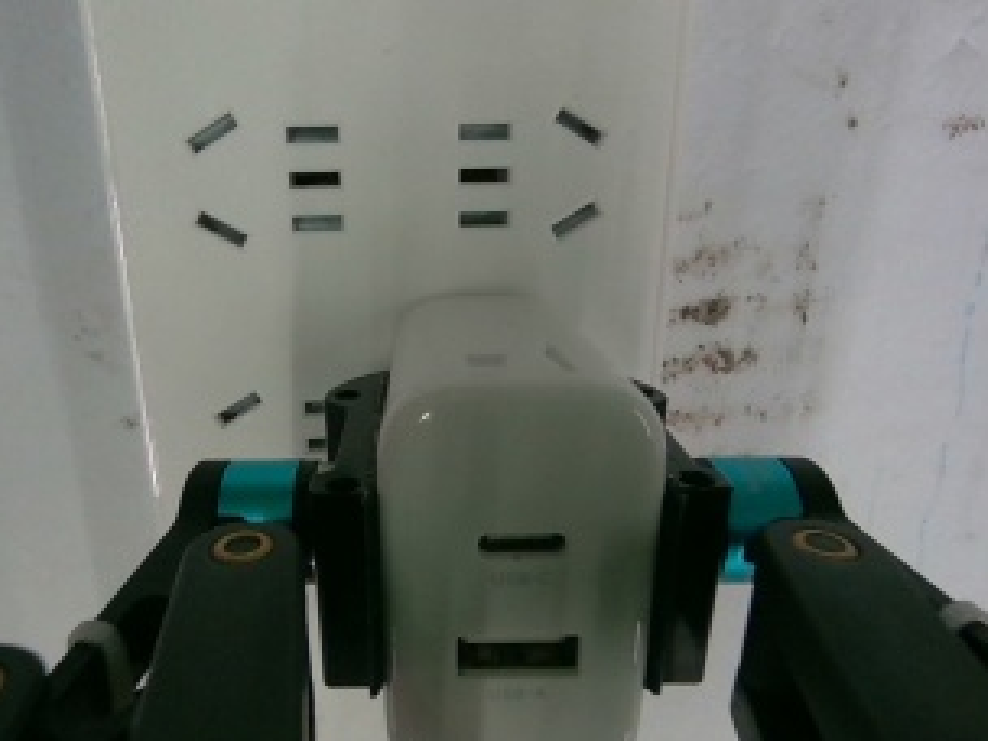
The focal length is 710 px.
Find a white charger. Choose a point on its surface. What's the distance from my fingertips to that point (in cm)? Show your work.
Where the fingertips would meet: at (470, 443), depth ≈ 11.2 cm
White charger: at (524, 430), depth ≈ 7.1 cm
Forward = object depth − fingertip depth = 7.1 − 11.2 = -4.1 cm
Right of the fingertips ≈ 0.2 cm
Down from the fingertips ≈ -0.4 cm
Distance = √(forward² + right² + down²) = √((-4.1)² + 0.2² + (-0.4)²) = 4.1 cm
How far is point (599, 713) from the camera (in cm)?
8.1
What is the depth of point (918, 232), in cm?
14.3
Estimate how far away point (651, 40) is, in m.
0.102
